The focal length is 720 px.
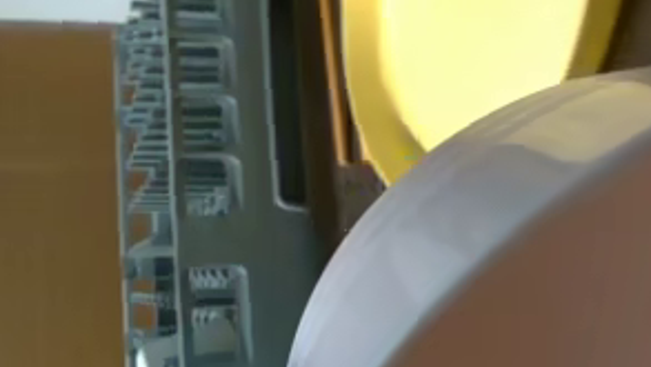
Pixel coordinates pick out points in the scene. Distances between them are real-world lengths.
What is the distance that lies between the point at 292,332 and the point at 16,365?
721mm

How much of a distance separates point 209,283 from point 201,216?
42 mm

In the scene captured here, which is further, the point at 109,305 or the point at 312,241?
the point at 109,305

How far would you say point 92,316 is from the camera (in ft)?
3.434

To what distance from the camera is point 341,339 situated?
0.084 m

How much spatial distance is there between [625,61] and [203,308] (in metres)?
0.302

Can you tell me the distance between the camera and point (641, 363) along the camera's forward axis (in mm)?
128

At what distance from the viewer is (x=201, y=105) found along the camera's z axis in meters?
0.462

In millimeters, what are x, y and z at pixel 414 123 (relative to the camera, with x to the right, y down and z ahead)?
(40, -27, 333)

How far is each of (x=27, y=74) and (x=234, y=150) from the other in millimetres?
732

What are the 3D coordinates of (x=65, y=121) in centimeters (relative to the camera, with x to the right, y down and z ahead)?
(-39.6, -9.5, 107.2)

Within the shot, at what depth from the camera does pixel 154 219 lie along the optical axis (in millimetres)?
901

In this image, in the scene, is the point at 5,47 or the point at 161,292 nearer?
the point at 161,292

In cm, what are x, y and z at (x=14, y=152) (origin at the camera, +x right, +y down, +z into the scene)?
(-46.3, -4.6, 104.1)

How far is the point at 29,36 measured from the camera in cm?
107.0

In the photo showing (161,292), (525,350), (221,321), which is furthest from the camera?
(161,292)

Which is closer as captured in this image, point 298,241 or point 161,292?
point 298,241

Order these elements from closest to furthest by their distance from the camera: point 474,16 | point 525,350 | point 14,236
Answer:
1. point 525,350
2. point 474,16
3. point 14,236

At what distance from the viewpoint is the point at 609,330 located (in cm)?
12.5

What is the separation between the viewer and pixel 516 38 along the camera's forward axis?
10.23 inches

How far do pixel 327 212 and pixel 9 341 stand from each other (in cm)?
74.7

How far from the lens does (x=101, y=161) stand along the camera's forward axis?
1.082 meters

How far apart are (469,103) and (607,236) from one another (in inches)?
7.10
